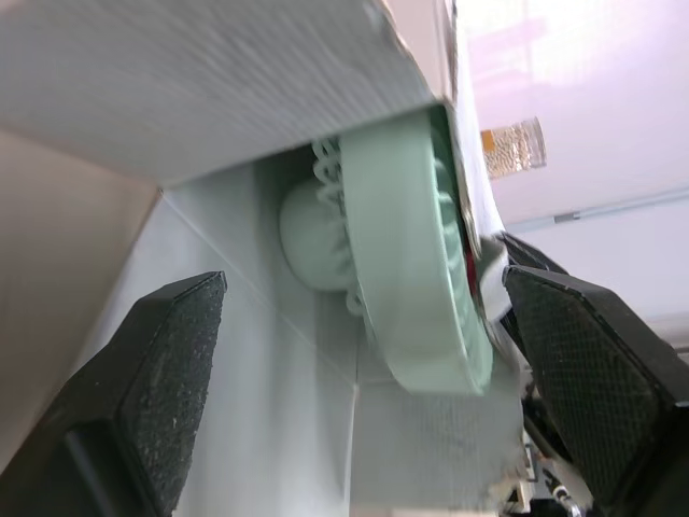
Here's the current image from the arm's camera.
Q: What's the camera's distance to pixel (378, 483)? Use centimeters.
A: Approximately 20.7 cm.
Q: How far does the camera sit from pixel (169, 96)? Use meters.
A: Approximately 0.078 m.
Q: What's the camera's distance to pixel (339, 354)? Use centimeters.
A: Approximately 21.2 cm.
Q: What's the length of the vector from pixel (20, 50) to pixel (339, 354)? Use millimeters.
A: Approximately 174 mm.
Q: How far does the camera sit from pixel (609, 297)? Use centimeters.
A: Approximately 7.4 cm.
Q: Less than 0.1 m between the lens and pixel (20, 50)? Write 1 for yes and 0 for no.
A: 1
